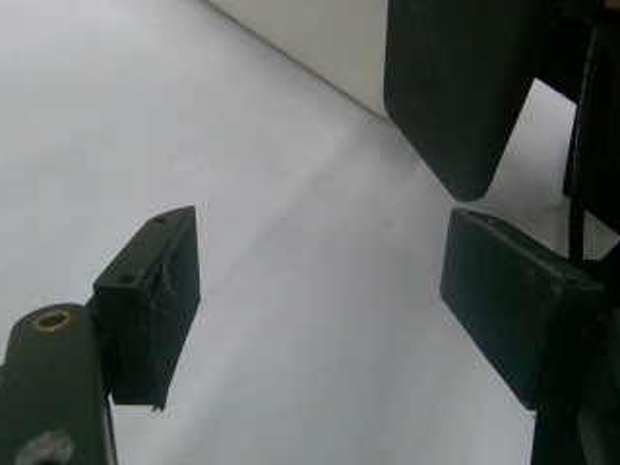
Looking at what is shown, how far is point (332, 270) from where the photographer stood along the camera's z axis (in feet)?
0.787

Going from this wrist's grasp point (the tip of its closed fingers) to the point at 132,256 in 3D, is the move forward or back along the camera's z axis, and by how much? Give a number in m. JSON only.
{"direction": "back", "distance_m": 0.035}

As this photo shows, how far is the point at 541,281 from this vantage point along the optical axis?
78 mm

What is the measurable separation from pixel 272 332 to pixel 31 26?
0.248 metres

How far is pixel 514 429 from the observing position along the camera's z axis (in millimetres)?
229

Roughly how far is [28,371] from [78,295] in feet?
0.456

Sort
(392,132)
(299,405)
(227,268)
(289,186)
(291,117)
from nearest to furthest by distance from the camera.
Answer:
(299,405) → (227,268) → (289,186) → (291,117) → (392,132)

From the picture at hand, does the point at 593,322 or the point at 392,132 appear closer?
the point at 593,322

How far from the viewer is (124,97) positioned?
0.251 meters

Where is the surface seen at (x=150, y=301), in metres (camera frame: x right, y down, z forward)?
(-0.028, 0.012, 0.071)

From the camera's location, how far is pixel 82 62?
0.253 metres

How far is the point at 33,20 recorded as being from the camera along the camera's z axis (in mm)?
258

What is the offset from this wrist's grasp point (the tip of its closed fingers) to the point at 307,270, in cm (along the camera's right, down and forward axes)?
(-0.4, 1.4, 12.0)

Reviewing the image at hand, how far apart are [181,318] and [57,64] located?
9.28 inches

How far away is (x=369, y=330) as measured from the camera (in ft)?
0.747

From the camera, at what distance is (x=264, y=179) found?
25.8 cm

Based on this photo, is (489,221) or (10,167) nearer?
(489,221)

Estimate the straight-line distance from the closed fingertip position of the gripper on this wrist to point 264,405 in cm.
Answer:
10.3

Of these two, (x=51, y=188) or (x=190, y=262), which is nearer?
(x=190, y=262)

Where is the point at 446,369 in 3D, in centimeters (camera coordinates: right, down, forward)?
(7.4, 7.4, 23.3)

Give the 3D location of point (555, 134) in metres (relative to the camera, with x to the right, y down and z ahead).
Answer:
(0.242, -0.097, 0.433)

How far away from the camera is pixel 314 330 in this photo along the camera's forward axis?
215 mm

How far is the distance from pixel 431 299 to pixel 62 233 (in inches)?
8.05

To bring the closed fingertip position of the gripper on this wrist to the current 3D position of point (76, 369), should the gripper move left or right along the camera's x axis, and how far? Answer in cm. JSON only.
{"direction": "left", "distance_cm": 3.4}

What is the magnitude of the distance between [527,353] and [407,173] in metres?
0.245

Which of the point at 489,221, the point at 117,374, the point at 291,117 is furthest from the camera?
the point at 291,117

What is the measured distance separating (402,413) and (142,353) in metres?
0.171
